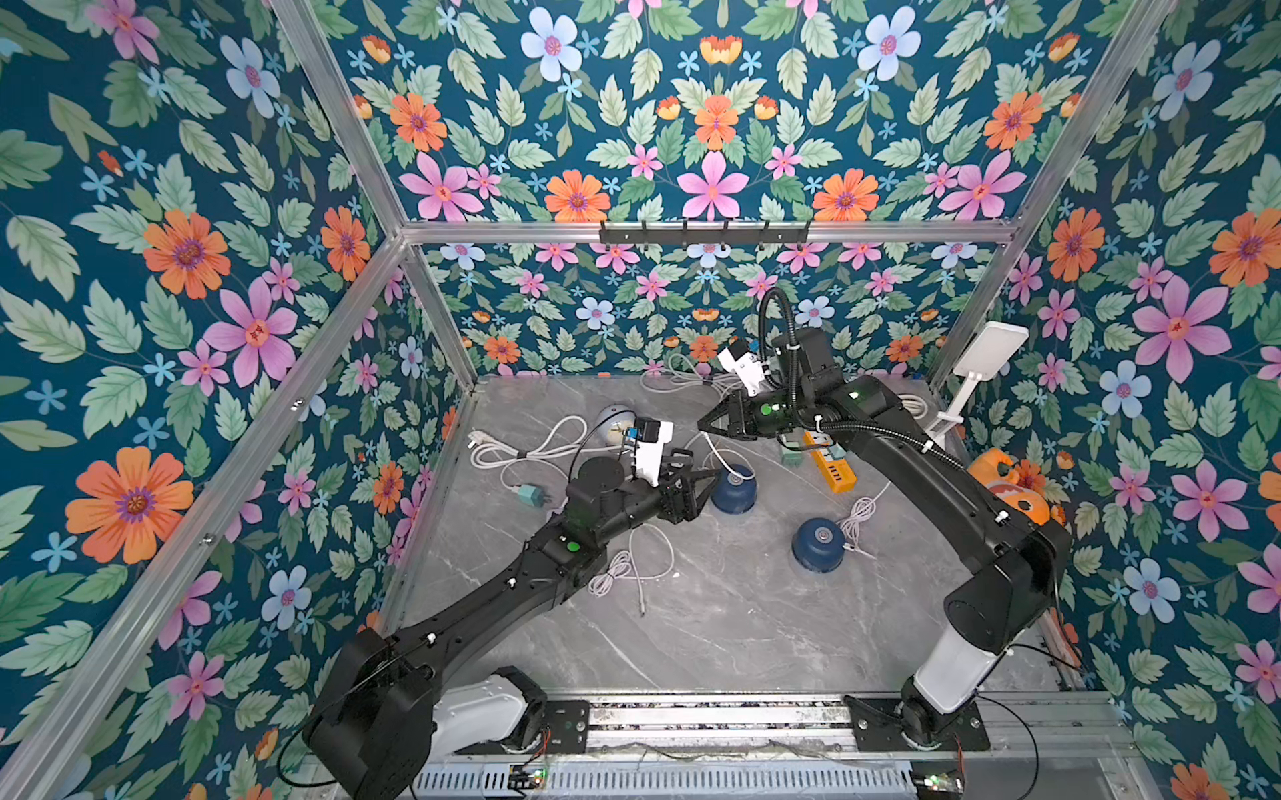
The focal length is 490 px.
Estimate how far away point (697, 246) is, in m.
0.994
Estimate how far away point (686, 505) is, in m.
0.667
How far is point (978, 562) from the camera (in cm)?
47.3
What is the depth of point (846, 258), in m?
1.012
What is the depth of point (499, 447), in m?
1.083
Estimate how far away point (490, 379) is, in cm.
124.1
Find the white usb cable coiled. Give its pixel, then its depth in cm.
(863, 509), 96.6 cm
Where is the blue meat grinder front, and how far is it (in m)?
(817, 543), 0.829 m
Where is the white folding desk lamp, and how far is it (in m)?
(979, 360), 0.868 m
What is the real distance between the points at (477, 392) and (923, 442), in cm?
107.2
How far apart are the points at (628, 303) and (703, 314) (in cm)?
17.3
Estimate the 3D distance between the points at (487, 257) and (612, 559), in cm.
66.2
